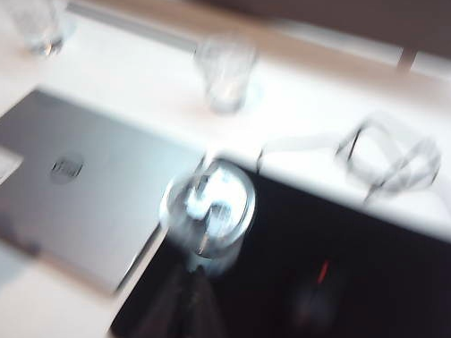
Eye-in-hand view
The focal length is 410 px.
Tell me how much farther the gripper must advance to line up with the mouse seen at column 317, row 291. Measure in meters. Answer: 0.22 m
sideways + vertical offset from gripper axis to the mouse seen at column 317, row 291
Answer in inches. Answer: 4 in right, then 12 in down
